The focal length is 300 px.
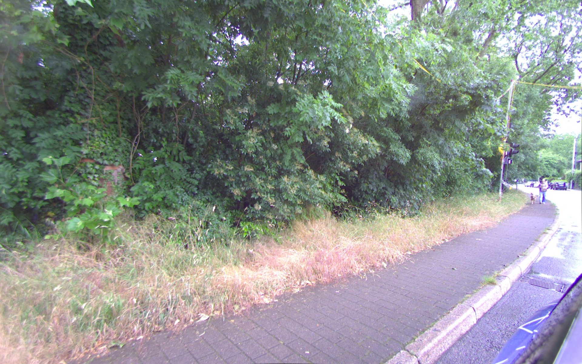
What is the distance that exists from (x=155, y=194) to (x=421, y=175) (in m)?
8.85

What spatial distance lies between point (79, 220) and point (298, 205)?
3877 millimetres

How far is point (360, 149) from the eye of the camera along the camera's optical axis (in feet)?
20.5

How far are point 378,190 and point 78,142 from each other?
276 inches

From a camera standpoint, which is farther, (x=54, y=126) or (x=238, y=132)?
(x=238, y=132)

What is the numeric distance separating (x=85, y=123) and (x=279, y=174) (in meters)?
2.97

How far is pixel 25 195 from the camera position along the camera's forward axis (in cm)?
334

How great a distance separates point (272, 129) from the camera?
16.1ft

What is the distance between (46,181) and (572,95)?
28255 millimetres

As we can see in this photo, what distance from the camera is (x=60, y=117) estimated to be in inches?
148

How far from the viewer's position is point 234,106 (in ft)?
14.5

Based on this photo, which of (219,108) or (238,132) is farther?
(219,108)

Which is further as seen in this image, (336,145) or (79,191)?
(336,145)

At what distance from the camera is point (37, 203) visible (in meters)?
3.36

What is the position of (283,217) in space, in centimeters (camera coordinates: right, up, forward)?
(-7, -78, 627)

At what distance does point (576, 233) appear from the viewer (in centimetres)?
873

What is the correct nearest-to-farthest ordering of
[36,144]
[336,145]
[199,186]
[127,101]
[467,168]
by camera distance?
1. [36,144]
2. [127,101]
3. [199,186]
4. [336,145]
5. [467,168]

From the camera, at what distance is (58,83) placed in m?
3.86

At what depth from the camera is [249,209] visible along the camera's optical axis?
4.91m

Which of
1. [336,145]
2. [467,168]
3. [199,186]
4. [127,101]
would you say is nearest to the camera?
[127,101]

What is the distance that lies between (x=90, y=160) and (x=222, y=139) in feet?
6.22

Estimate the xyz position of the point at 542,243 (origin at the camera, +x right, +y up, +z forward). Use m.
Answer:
(5.68, -1.38, 6.69)

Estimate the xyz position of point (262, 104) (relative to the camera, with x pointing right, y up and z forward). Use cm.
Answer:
(-40, 115, 486)
